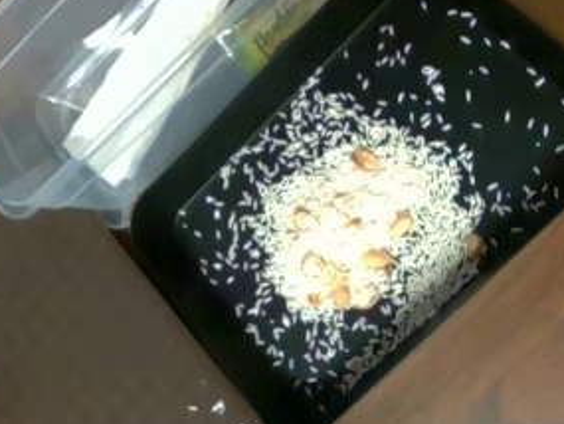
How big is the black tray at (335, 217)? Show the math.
Actual size: about 28.7 cm
Opposite edges: (205, 348), (530, 23)
Size in the image = sqrt((530 - 205)^2 + (348 - 23)^2) = 460 px
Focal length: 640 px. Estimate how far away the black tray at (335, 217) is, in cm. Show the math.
Distance = focal length * actual size / size in the image = 640 * 28.7 / 460 = 39.9 cm
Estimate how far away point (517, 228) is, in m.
0.38
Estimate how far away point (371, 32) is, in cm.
43.1
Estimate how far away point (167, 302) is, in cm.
44.4
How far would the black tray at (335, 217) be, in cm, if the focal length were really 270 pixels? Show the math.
Distance = focal length * actual size / size in the image = 270 * 28.7 / 460 = 16.8 cm
